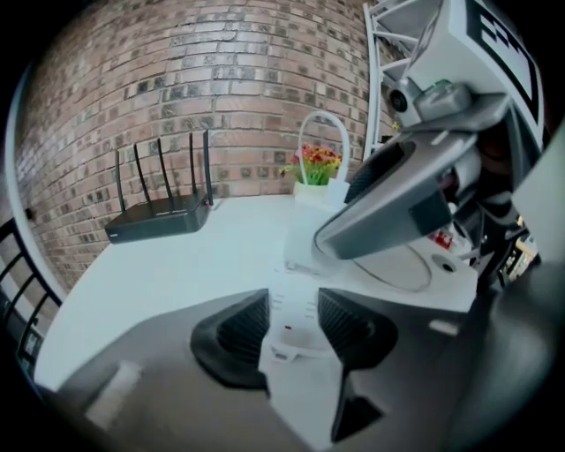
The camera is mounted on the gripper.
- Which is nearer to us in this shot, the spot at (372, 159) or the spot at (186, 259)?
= spot at (372, 159)
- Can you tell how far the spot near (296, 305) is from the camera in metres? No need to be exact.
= 0.13
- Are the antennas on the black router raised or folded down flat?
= The router's antennas are raised.
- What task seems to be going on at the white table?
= Handling a white object with grippers
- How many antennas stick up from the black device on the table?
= Five antennas
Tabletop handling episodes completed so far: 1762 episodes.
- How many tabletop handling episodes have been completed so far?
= 1762 episodes
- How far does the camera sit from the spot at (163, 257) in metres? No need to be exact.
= 0.17
